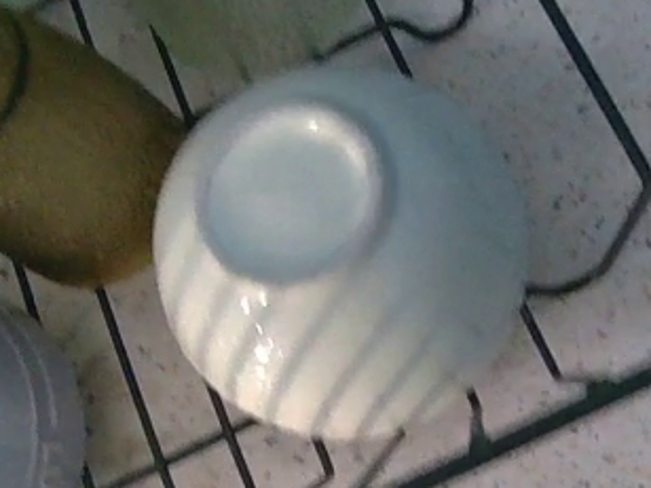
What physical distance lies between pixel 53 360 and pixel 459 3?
0.633 feet

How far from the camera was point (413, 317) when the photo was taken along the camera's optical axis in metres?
0.200

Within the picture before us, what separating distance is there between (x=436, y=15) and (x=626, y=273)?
0.123 metres

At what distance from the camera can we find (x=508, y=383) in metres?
0.268

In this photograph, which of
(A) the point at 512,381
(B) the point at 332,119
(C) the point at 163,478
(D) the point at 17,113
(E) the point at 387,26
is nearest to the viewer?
(B) the point at 332,119

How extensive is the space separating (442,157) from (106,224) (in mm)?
108

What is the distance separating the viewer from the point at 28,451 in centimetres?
24.6

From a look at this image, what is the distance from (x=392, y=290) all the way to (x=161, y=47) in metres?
0.190

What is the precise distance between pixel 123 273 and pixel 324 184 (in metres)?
0.105

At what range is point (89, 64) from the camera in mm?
251

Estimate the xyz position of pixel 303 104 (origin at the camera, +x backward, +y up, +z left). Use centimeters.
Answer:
(-21.0, 3.4, 0.5)

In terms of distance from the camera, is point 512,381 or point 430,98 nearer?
point 430,98

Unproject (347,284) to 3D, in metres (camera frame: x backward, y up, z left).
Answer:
(-0.197, -0.010, -0.006)

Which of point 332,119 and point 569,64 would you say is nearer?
point 332,119

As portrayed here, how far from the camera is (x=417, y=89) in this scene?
0.224 m

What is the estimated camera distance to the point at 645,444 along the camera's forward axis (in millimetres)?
249

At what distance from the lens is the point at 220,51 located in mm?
295

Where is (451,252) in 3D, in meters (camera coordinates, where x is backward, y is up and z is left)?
(-0.202, -0.002, -0.031)

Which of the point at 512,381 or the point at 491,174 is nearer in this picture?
the point at 491,174

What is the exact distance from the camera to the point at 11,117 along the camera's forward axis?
22.8cm

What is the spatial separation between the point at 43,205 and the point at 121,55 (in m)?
0.128

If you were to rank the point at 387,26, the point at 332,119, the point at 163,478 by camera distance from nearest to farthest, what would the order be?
the point at 332,119 → the point at 163,478 → the point at 387,26

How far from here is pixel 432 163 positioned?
0.205 metres
